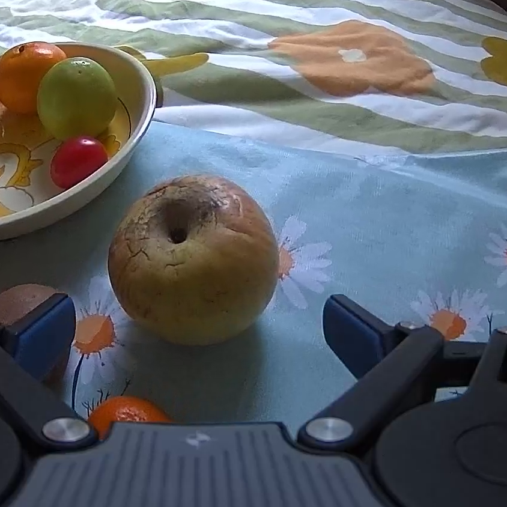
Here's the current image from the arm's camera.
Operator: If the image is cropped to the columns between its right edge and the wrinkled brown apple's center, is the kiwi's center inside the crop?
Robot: no
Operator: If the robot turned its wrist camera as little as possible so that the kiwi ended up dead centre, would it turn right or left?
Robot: left
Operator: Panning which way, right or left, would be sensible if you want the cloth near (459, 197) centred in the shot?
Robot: right
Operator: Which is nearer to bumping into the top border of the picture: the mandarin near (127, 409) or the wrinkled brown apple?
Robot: the wrinkled brown apple
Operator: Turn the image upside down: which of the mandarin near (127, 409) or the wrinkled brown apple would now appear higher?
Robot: the mandarin
